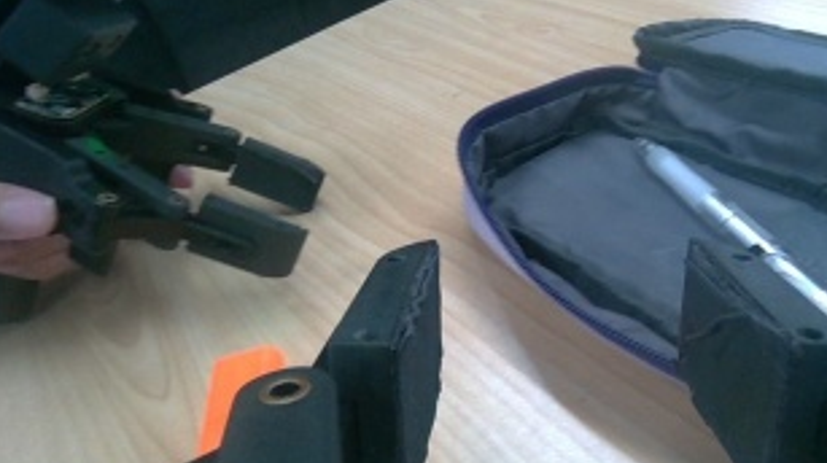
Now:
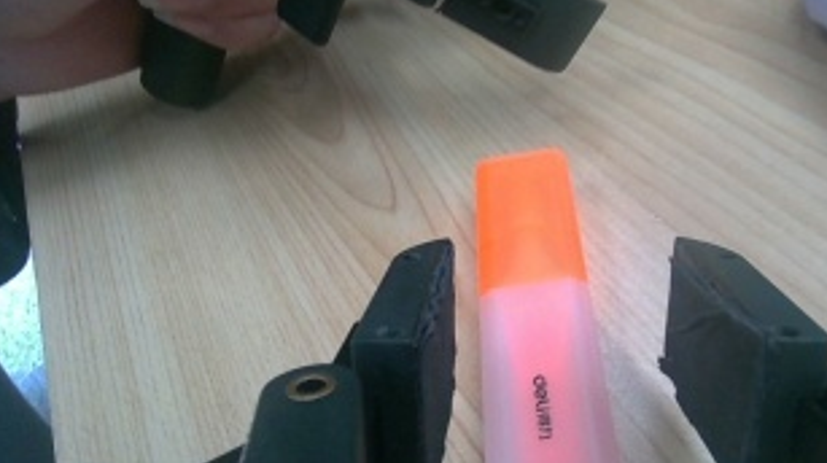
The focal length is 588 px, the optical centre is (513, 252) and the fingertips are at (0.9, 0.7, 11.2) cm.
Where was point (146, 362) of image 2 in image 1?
out of view
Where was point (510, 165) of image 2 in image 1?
[234, 361]
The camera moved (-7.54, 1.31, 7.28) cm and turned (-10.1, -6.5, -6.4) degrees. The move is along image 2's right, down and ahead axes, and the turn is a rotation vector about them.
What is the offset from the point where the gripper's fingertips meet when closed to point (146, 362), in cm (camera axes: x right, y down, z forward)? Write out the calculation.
Match in image 1: out of view, so can't triangulate
Depth by eye: about 14.9 cm
Right of the camera = (x - centre x) * depth / focal length = (146 - 513) * 14.9 / 588 = -9.3 cm
Down from the camera = (y - centre y) * depth / focal length = (362 - 252) * 14.9 / 588 = 2.8 cm
Offset = (right, down, depth) - fingertips = (-9.3, 2.8, 14.9) - (0.9, 0.7, 11.2) = (-10.2, 2.1, 3.7) cm
Between the fingers? no
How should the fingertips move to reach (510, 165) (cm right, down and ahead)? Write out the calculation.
Match in image 1: (234, 361)
Lens distortion: small
With the camera's turn undone = (234, 361) rotated by (10.1, 6.5, 6.4) degrees = (311, 227)
Parallax in x = 311 - 510 = -199 px
Pixels from centre = 311 - 513 = -202 px
Depth = (focal length * move right - pixels from centre * move ahead) / parallax = (588 * (-7.54) - (-202) * 7.28) / (-199) = (-4433.52 - (-1470.56)) / (-199) = -2962.96 / (-199) = 14.9 cm
Right of the camera = (x - centre x) * depth / focal length = (510 - 513) * 14.9 / 588 = -0.1 cm
Down from the camera = (y - centre y) * depth / focal length = (165 - 252) * 14.9 / 588 = -2.2 cm
Offset = (right, down, depth) - fingertips = (-0.1, -2.2, 14.9) - (0.9, 0.7, 11.2) = (-1.0, -2.9, 3.7) cm
Between the fingers? no
